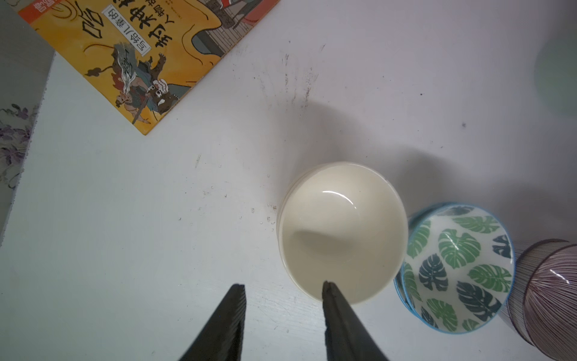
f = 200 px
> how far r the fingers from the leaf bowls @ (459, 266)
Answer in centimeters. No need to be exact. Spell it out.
twenty-five centimetres
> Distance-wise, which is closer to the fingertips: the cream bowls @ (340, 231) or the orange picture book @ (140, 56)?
the cream bowls
